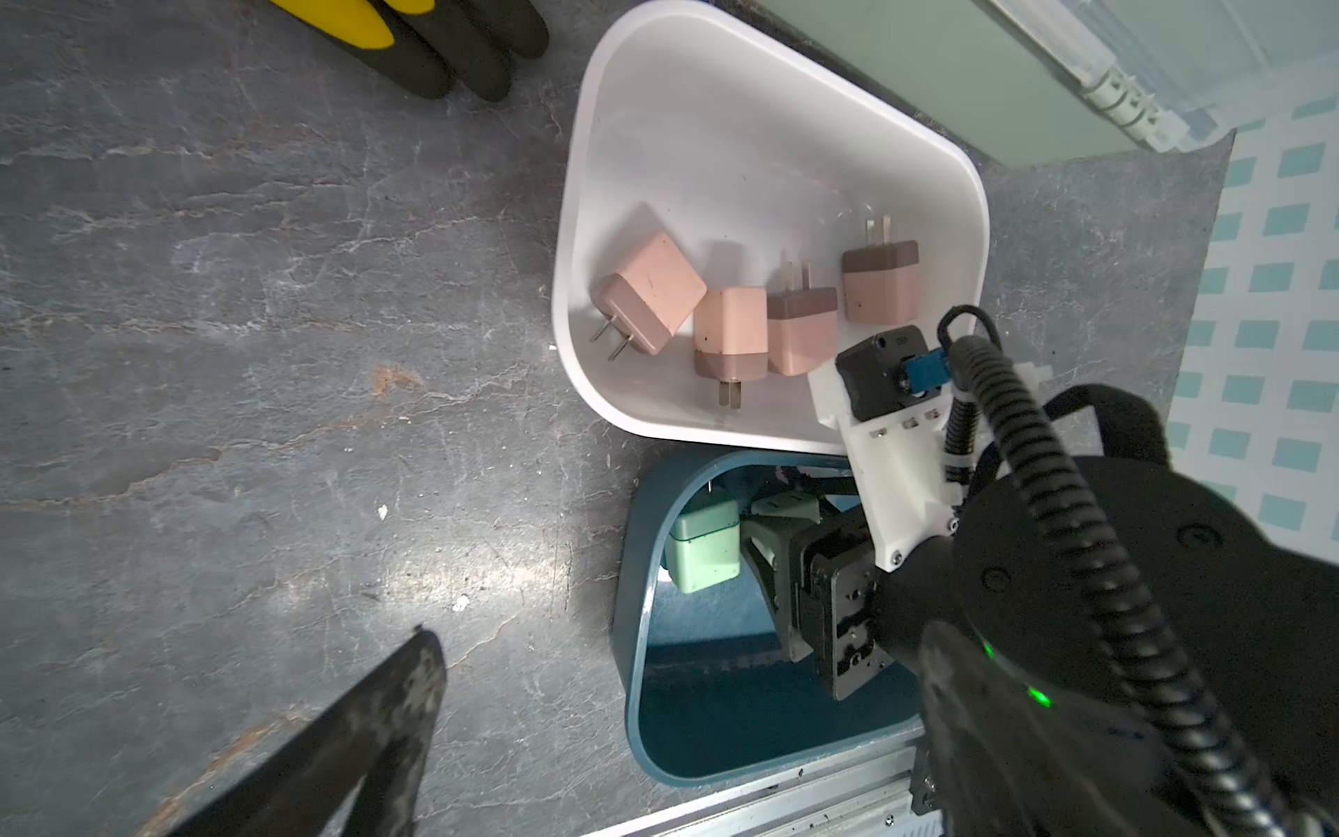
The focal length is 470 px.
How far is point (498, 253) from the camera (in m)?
0.226
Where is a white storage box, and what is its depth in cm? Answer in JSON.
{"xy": [732, 149], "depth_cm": 26.5}
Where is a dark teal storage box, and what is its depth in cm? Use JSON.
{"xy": [727, 713], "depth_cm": 27.6}
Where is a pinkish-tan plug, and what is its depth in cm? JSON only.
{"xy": [732, 312], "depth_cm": 24.2}
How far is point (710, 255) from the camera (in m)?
0.268
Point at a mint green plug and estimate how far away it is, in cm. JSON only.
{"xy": [704, 533], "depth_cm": 26.8}
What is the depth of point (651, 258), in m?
0.232
